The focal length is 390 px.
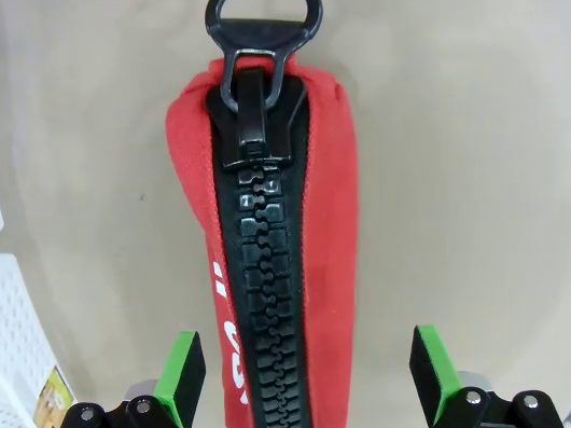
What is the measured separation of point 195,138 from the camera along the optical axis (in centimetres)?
12.4

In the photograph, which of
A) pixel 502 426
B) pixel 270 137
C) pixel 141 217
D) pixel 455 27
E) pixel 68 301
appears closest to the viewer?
pixel 502 426

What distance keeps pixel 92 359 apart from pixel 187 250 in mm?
141

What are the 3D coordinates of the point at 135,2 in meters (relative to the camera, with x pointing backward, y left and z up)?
(-0.177, 0.081, 0.113)

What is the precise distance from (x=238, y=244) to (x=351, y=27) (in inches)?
5.05

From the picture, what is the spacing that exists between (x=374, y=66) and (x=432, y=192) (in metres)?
0.078

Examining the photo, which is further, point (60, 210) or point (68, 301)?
point (68, 301)

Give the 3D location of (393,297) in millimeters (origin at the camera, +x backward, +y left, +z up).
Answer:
(-238, -69, -53)

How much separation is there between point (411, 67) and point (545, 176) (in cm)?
11.0

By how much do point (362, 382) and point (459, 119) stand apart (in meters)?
0.195

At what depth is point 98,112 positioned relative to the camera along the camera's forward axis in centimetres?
20.1

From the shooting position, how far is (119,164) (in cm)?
21.2

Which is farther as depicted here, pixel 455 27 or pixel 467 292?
pixel 467 292

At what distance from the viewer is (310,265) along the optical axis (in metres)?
0.129

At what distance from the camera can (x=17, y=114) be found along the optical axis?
0.202 metres

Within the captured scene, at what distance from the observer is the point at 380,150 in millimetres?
204

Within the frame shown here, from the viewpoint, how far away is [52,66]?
19.1cm

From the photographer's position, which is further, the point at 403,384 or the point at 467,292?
the point at 403,384

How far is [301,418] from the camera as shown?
0.149 m

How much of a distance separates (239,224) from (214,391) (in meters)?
0.213

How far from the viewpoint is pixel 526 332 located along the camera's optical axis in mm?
248

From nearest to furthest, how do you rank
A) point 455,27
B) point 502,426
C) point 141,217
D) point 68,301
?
point 502,426
point 455,27
point 141,217
point 68,301

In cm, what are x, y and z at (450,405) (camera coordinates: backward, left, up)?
(-8.7, -4.3, -5.0)
